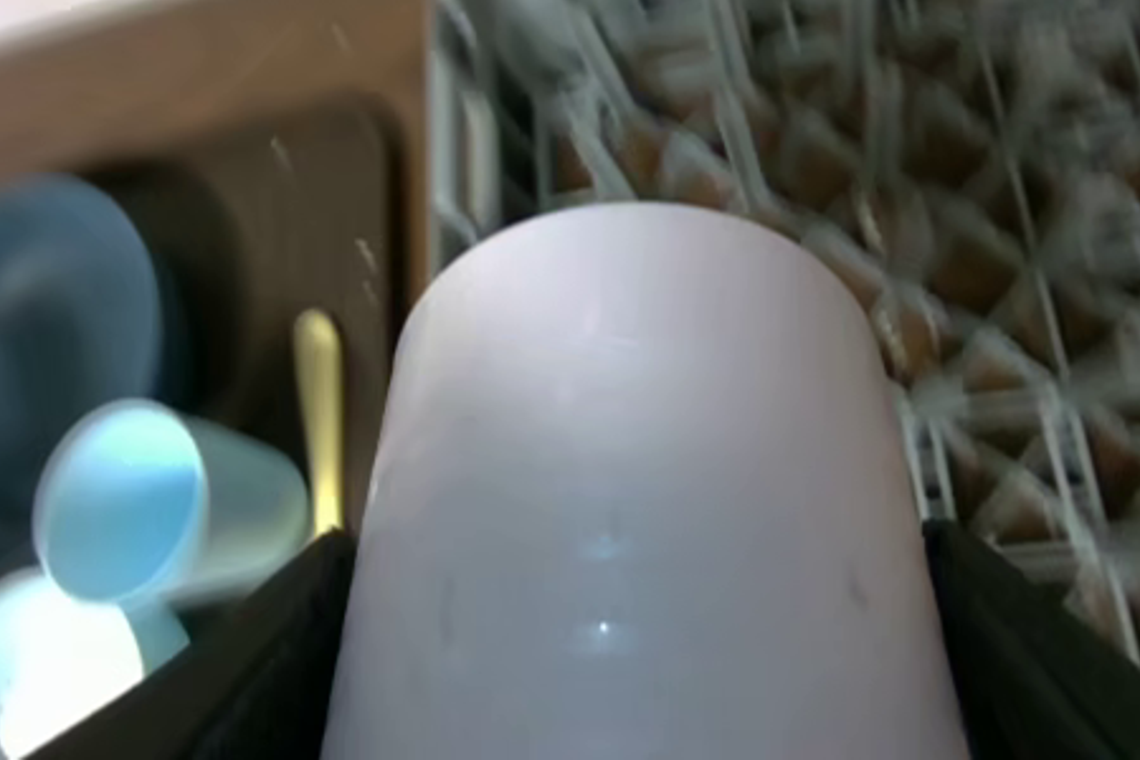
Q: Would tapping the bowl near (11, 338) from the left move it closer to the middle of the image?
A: Yes
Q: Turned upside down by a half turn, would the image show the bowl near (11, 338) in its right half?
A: Yes
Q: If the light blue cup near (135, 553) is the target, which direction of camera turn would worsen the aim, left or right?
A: Right
